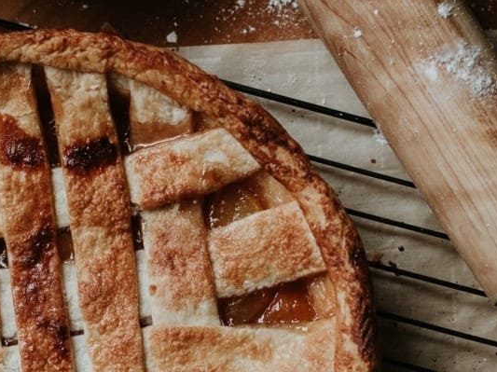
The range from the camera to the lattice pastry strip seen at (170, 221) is 18.8 in.
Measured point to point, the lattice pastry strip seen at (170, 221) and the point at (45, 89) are 2.7 in apart.
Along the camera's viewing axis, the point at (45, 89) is 19.0 in out.
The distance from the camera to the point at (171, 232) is 18.8 in.
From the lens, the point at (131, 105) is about 18.9 in away.
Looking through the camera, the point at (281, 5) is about 21.4 in away.
